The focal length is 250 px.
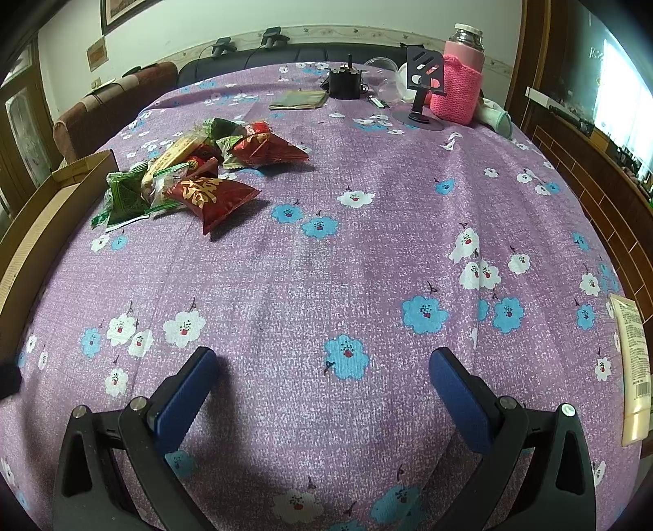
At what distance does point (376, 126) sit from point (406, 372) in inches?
11.44

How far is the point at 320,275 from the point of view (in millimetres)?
141

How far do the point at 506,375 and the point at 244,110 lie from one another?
0.464 metres

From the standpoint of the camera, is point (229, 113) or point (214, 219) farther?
point (229, 113)

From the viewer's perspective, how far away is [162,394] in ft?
0.227

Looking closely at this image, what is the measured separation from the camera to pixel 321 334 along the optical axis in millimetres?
120

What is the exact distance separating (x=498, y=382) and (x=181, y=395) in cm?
14.4

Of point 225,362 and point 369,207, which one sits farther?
point 369,207

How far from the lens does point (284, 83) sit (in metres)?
0.399

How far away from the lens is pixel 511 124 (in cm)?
27.6

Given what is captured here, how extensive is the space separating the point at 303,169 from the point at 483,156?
21.6 cm

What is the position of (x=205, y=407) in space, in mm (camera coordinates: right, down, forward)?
(-55, 61, 96)

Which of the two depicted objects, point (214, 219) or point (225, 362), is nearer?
point (225, 362)

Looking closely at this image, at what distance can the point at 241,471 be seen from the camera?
0.259 feet

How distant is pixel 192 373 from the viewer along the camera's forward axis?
0.085 m

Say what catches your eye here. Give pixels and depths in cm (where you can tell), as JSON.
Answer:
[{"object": "pink knit-covered bottle", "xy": [461, 82], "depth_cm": 25.4}, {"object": "cream tube", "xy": [633, 368]}, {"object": "black phone stand", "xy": [420, 90], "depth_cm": 26.8}, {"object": "flat packet", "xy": [300, 100], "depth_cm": 33.7}, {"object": "clear container", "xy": [388, 86]}]

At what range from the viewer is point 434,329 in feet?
0.391

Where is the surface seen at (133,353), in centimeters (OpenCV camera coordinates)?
(-10.8, 4.4, 10.8)
